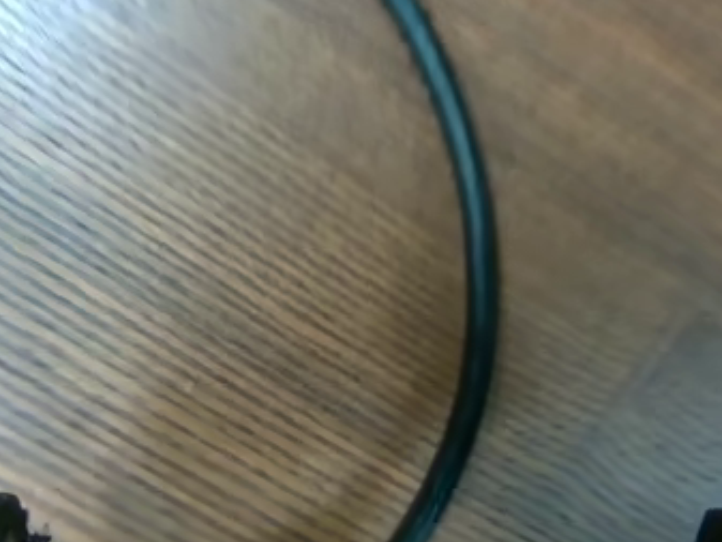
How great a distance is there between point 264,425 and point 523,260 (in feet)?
0.173

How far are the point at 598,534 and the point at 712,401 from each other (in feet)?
0.105

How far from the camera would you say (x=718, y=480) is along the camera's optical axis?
0.415 ft

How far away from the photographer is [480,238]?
4.64 inches

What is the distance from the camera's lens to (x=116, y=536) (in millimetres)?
119

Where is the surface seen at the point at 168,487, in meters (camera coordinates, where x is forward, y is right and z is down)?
(0.119, -0.033, 0.037)

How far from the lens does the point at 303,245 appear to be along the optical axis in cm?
11.6

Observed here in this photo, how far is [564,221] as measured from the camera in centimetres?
11.9

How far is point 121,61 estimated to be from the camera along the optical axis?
11.1 centimetres

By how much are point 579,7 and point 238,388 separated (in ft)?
0.280

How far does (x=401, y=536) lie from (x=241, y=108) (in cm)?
7.9

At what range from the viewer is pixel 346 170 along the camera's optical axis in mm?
115

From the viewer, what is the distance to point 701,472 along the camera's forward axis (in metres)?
0.126

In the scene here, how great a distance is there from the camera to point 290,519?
0.397ft

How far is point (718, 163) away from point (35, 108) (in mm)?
114

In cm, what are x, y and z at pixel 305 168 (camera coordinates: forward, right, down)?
(11.5, -0.9, -1.7)

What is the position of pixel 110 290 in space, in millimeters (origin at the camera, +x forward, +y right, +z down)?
(115, -41, 3)
